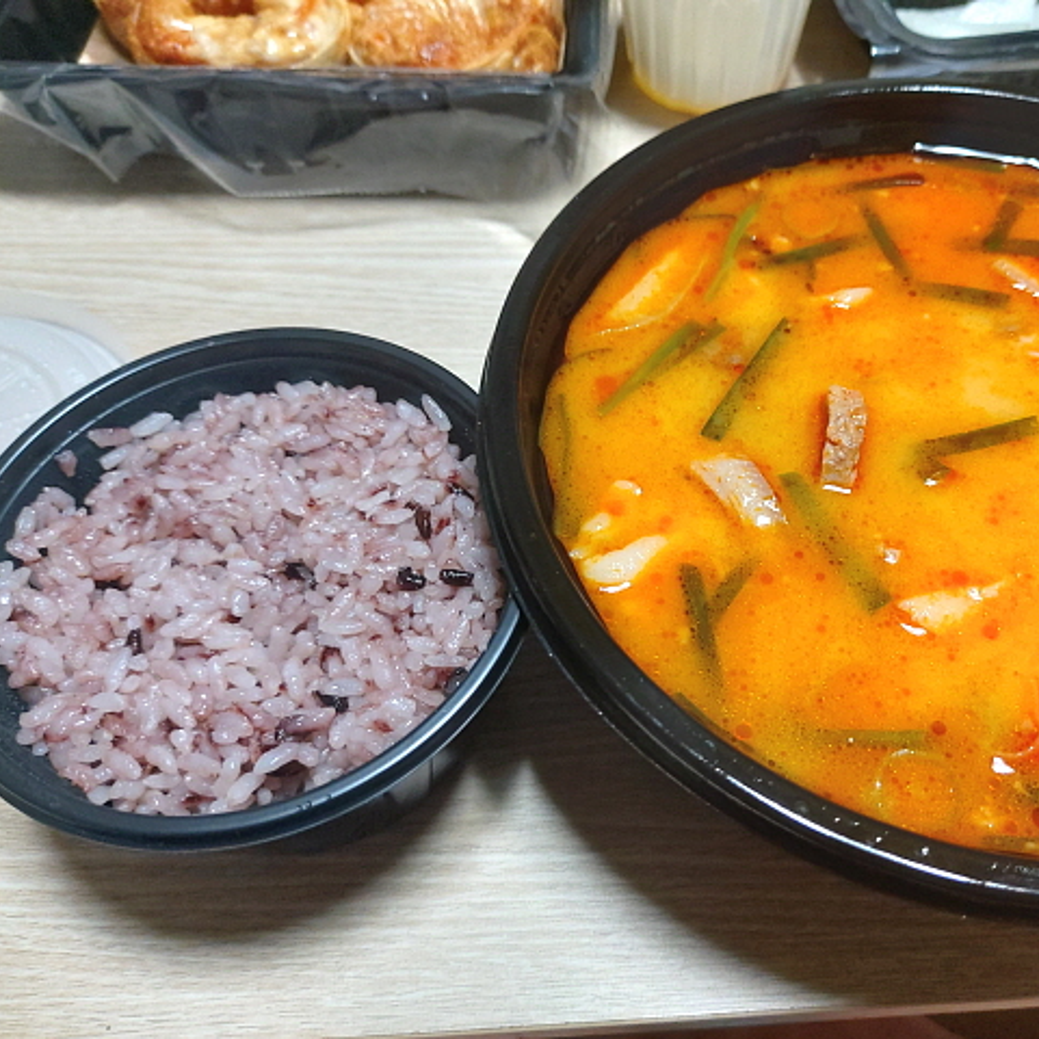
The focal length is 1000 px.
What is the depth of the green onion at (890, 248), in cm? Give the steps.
Endpoints: (863, 204), (908, 282)
Physical size ≈ 2.6 cm
Size in the image = sqrt((908 - 863)^2 + (282 - 204)^2) = 90 px
Depth = focal length * physical size / size in the image = 1000 * 2.6 / 90 = 28.9 cm
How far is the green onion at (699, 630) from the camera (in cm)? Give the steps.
Endpoints: (689, 564), (712, 679)
Physical size ≈ 2.6 cm
Size in the image = sqrt((712 - 689)^2 + (679 - 564)^2) = 117 px
Depth = focal length * physical size / size in the image = 1000 * 2.6 / 117 = 22.2 cm
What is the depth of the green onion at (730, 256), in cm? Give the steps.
Endpoints: (751, 204), (709, 300)
Physical size ≈ 3.0 cm
Size in the image = sqrt((751 - 709)^2 + (300 - 204)^2) = 105 px
Depth = focal length * physical size / size in the image = 1000 * 3.0 / 105 = 28.6 cm
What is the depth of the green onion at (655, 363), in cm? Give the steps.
Endpoints: (600, 411), (722, 326)
Physical size ≈ 3.9 cm
Size in the image = sqrt((722 - 600)^2 + (411 - 326)^2) = 149 px
Depth = focal length * physical size / size in the image = 1000 * 3.9 / 149 = 26.2 cm
